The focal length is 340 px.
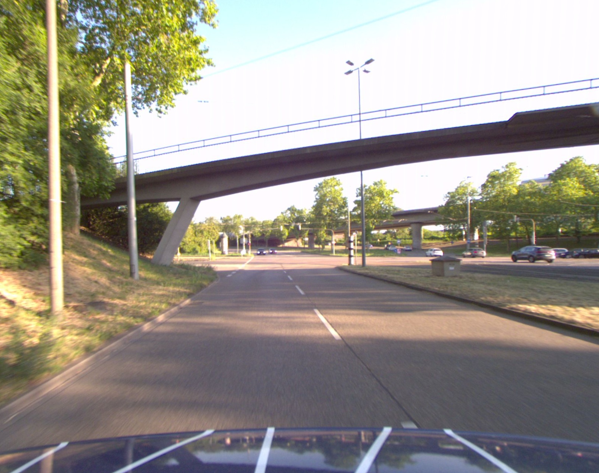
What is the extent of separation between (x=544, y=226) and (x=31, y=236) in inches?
2975

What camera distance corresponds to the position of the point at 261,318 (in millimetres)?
8294

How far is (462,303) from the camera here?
9.64 metres

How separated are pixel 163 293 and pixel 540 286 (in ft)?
45.3

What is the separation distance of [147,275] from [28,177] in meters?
7.64

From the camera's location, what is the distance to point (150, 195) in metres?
19.7

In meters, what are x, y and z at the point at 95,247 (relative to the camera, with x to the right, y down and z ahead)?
(-9.75, 0.55, 15.60)

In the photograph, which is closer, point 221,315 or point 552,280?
point 221,315

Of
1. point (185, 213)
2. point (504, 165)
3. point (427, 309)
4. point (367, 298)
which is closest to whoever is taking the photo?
point (427, 309)

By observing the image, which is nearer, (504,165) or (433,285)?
(433,285)

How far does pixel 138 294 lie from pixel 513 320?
34.7 feet

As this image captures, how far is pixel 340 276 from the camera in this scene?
21.3 metres

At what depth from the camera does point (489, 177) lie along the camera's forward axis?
74.9 meters

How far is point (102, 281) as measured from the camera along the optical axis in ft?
36.0

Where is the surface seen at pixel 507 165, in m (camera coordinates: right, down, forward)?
(41.99, -14.33, 75.31)

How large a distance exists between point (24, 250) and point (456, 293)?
12.5 metres

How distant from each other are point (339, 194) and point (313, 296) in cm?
6514

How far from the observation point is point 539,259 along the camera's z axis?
34440mm

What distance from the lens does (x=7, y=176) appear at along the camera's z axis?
7.12 m

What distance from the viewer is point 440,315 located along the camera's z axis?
8736 mm

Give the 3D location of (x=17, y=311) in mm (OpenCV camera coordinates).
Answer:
(-5683, 1506, 6369)

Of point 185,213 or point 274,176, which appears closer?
point 274,176

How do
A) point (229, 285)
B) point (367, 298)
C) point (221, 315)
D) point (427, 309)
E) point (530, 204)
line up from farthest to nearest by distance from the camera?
point (530, 204), point (229, 285), point (367, 298), point (427, 309), point (221, 315)
